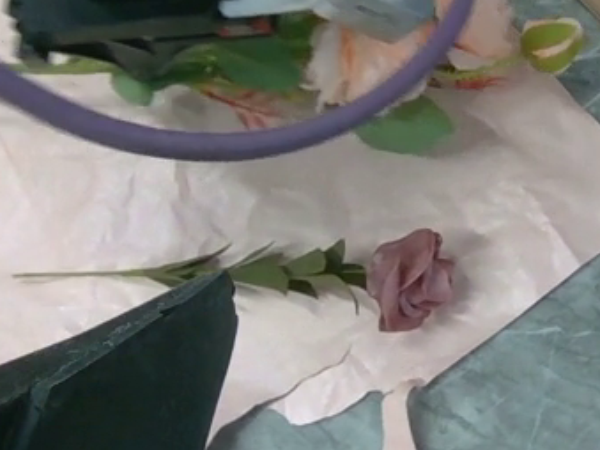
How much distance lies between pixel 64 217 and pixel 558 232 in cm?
25.9

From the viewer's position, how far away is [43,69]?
1.508ft

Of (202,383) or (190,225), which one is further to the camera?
(190,225)

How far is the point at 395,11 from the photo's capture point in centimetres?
28.0

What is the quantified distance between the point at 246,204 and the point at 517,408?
0.173 metres

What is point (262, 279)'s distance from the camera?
38.8cm

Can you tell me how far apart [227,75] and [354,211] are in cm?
9.2

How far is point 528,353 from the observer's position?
36.3 centimetres

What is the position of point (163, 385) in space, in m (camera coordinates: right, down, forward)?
(-0.020, 0.024, 0.126)

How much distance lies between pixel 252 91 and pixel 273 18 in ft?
0.350

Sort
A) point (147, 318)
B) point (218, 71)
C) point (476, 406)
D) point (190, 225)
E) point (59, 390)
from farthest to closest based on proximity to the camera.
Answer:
point (190, 225)
point (218, 71)
point (476, 406)
point (147, 318)
point (59, 390)

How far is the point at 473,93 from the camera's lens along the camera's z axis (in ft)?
1.306

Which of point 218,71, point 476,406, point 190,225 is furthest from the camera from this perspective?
point 190,225

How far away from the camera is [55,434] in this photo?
0.321 feet

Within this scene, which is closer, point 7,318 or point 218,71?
point 218,71

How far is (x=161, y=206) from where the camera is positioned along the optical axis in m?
0.429

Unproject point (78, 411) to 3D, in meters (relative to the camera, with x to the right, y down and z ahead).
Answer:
(-0.026, 0.023, 0.103)

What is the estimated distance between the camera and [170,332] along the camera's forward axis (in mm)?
129

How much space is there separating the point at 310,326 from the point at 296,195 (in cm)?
6.9

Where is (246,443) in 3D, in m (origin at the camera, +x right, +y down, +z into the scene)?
(-0.024, 0.105, 0.390)

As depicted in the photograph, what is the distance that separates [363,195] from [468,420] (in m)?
0.125

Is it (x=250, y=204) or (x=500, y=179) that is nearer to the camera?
(x=500, y=179)

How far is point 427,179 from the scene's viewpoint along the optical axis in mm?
395
